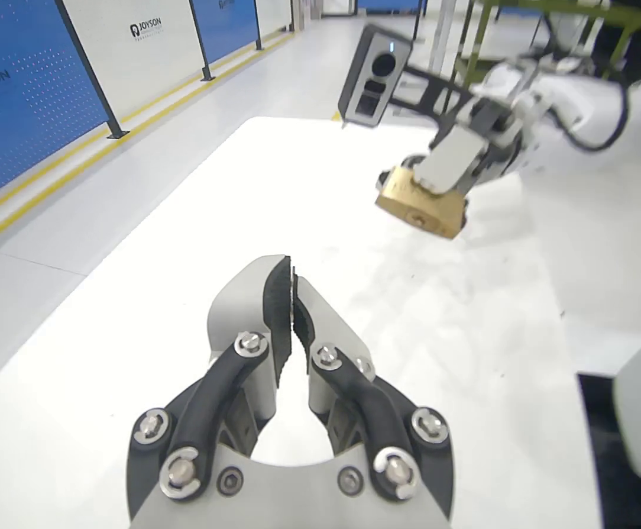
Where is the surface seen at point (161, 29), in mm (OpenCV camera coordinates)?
(-1387, -2072, 2386)

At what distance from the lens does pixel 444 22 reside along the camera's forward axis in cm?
197.4

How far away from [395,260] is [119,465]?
368 millimetres

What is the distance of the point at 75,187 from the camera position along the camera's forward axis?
1.71m

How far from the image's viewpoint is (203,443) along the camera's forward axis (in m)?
0.06

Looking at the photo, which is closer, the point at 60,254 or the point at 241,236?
the point at 241,236

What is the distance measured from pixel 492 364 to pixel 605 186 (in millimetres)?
2283

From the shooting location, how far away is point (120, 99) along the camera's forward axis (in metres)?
2.19

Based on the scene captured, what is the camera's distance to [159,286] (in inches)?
13.89

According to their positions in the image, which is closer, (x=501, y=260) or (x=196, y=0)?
(x=501, y=260)

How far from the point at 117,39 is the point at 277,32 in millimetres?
3098

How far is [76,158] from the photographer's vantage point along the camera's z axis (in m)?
1.91

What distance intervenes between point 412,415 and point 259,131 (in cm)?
70.3

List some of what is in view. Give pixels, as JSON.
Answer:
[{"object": "brass padlock", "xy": [421, 206]}]

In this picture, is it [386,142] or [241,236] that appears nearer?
[241,236]

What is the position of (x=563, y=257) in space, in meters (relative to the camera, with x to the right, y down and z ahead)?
(1.148, -0.036, 1.365)

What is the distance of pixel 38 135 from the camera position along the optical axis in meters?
1.64

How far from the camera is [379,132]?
25.15 inches
